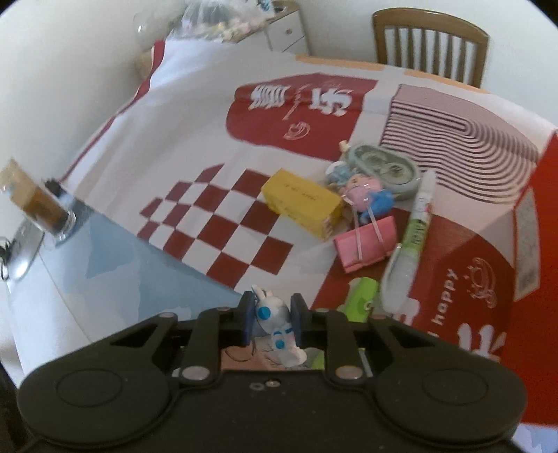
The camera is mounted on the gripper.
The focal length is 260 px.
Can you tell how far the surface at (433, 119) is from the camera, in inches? 9.9
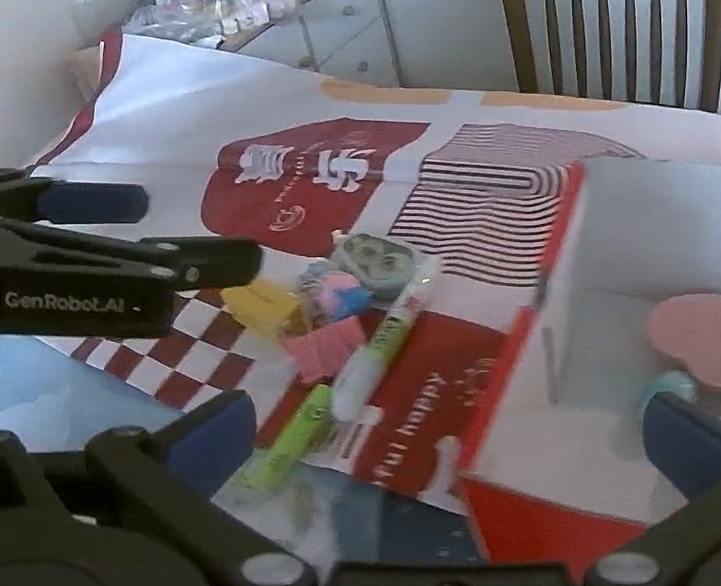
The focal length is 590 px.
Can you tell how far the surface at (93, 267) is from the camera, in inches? 6.2
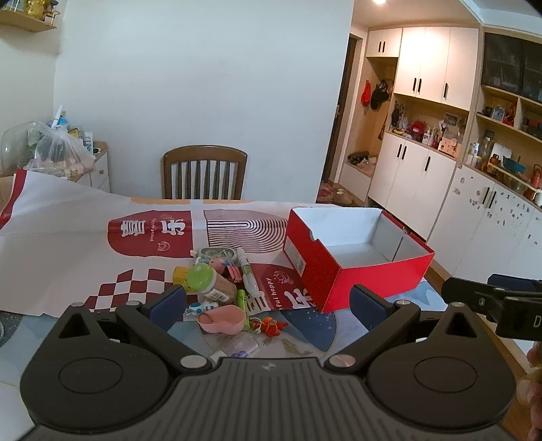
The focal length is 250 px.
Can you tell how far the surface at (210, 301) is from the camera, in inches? 15.7
